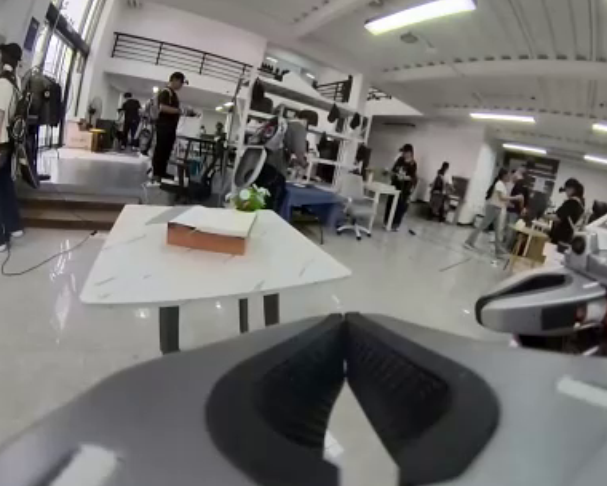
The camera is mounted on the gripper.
**Question:** So which is further, point (355, 143) or point (480, 8)? Answer in a sentence.
**Answer:** Given point (355, 143) and point (480, 8), the farther one from the lens is point (355, 143).

**Question:** Now find how far point (355, 143) is from point (347, 245). Use metres. Answer in a sentence.
**Answer:** The distance separating point (347, 245) and point (355, 143) is roughly 1.98 m.

**Question:** Now find how far point (206, 341) is from point (465, 215). Use metres. Answer in a sentence.
**Answer:** The vector from point (465, 215) to point (206, 341) has a length of 6.00 m.

**Question:** Estimate depth: point (446, 83). Use metres. Answer in a sentence.
**Answer:** The distance between the camera and point (446, 83) comes out to 3.27 m.

**Question:** How much more distant than point (227, 317) is point (347, 245), in metres? Answer in a sentence.
**Answer:** The offset in depth of point (347, 245) relative to point (227, 317) is 1.63 m.

**Question:** State how much farther from the camera point (465, 215) is than point (206, 341). Use metres. Answer in a sentence.
**Answer:** Along the depth axis, point (465, 215) lies beyond point (206, 341) by 3.78 m.

**Question:** Please give distance of point (480, 8) from point (227, 317). Use metres. Answer in a sentence.
**Answer:** Between point (480, 8) and point (227, 317), the distance is 3.49 m.

